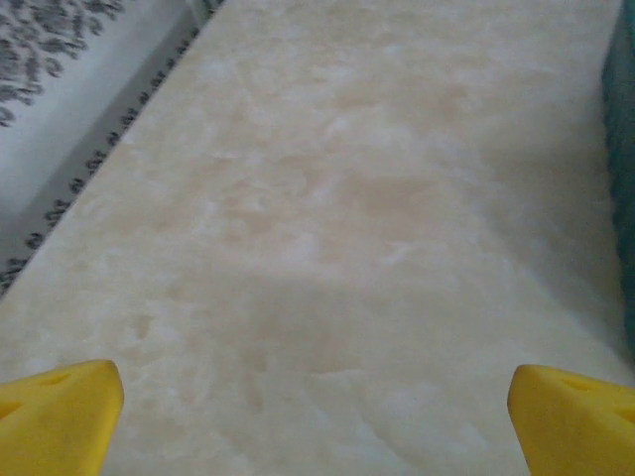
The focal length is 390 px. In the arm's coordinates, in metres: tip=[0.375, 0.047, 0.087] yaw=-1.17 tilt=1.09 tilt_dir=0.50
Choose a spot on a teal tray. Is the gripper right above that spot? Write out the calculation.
Teal tray: pixel (624, 150)
Where the gripper would land: (348, 437)
Gap right in the picture: about 0.123 m
Gap up in the picture: about 0.096 m
Picture right, in the arm's axes = (cos(yaw), sin(yaw)) = (cos(-1.17), sin(-1.17)) = (0.390, -0.921)
Picture up, in the arm's axes = (-sin(yaw), cos(yaw)) = (0.921, 0.390)
Move = gap right * picture right + gap up * picture up = 0.123 * (0.390, -0.921) + 0.096 * (0.921, 0.390) = (0.136, -0.076) m
Goal = tip + move = (0.375, 0.047) + (0.136, -0.076) = (0.511, -0.029) m
Distance to move = sqrt(0.136^2 + (-0.076)^2) = 0.156 m
Lined up (within 0.02 m)? 0.156 >= 0.02, so no
